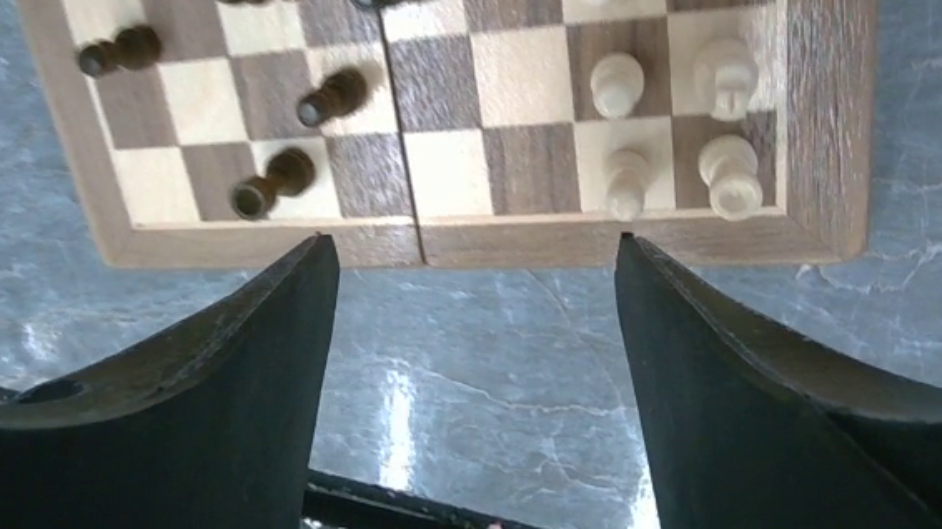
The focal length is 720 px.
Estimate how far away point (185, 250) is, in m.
0.282
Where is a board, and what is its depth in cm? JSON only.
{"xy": [460, 170], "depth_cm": 24.0}
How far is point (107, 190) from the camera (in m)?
0.281
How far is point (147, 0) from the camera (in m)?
0.247
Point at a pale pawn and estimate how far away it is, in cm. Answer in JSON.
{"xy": [729, 157], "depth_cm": 20.8}
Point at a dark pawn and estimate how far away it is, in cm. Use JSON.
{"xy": [288, 178], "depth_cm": 24.4}
